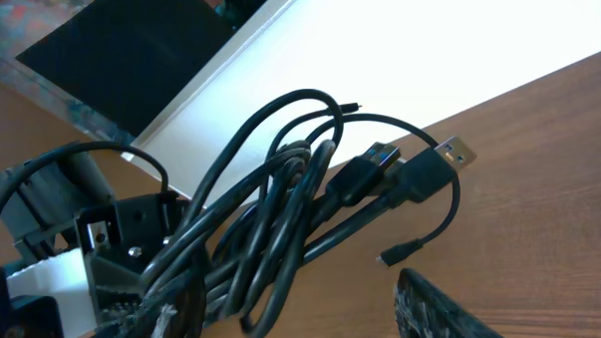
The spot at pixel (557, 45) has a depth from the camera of 0.507 m.
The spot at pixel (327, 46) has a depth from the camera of 0.602 m.
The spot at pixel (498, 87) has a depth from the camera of 0.582 m.
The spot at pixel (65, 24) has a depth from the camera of 1.033 m.
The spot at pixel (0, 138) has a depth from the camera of 0.821 m.
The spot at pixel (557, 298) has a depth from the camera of 0.355 m.
